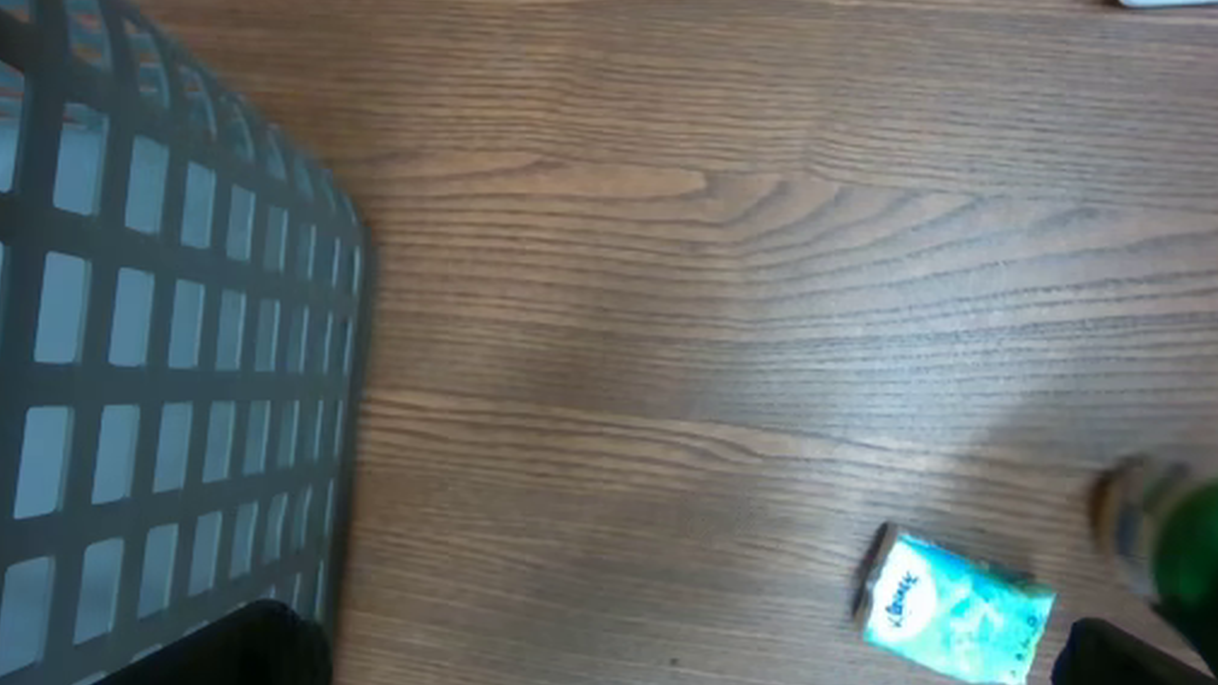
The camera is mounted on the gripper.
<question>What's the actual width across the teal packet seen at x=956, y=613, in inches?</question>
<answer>1.9 inches</answer>
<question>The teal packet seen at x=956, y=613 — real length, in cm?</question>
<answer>7.5 centimetres</answer>
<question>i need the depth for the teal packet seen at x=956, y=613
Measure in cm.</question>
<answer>34.3 centimetres</answer>
